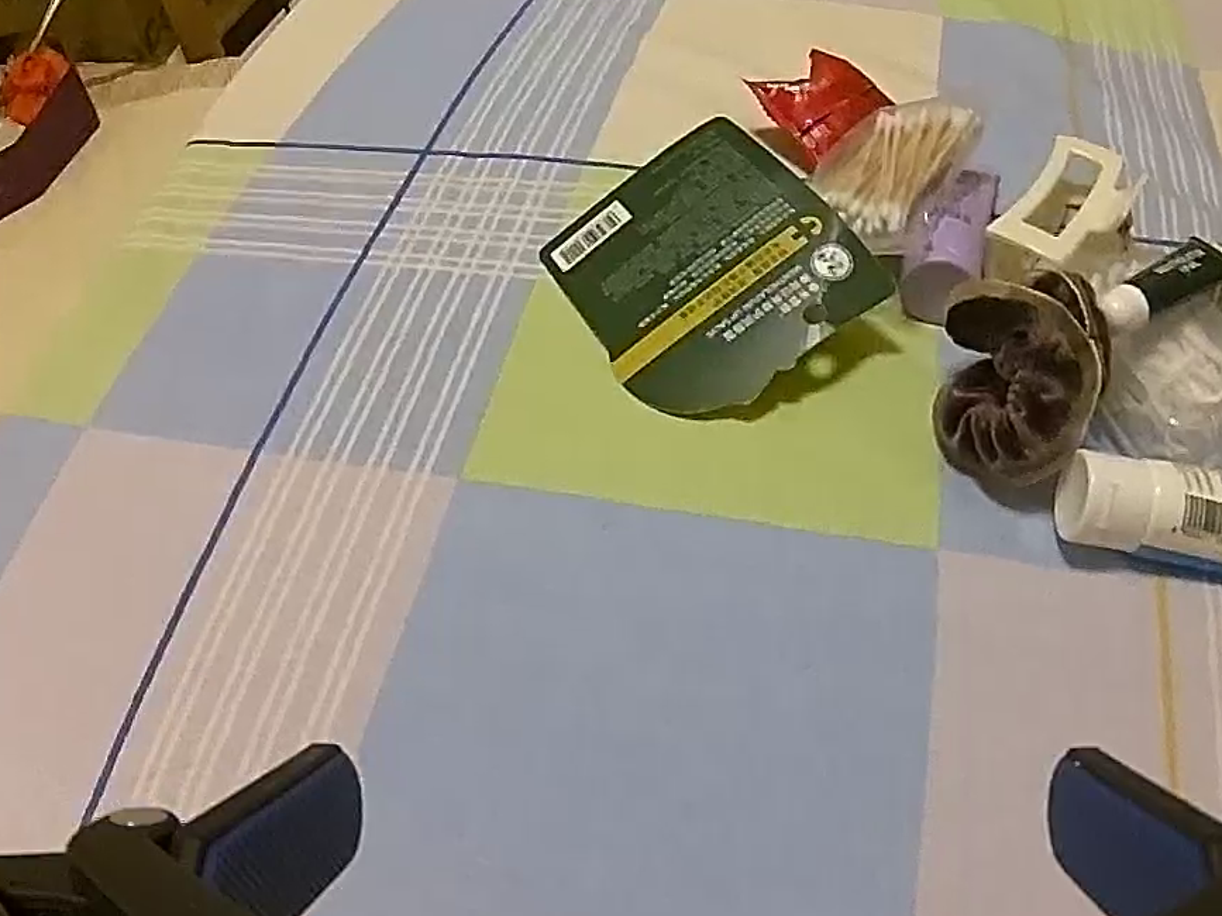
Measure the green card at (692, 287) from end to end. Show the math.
Physical span ≈ 9.1 cm
Endpoints: (605, 355), (817, 192)
Apparent span = sqrt((817 - 605)^2 + (355 - 192)^2) = 267 px
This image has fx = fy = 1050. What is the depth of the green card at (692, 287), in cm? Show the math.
Depth = focal length * physical span / apparent span = 1050 * 9.1 / 267 = 35.8 cm
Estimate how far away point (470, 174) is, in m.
0.413
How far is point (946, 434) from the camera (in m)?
0.321
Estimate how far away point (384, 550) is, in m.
0.300
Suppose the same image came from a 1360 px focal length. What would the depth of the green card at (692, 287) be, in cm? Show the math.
Depth = focal length * physical span / apparent span = 1360 * 9.1 / 267 = 46.4 cm
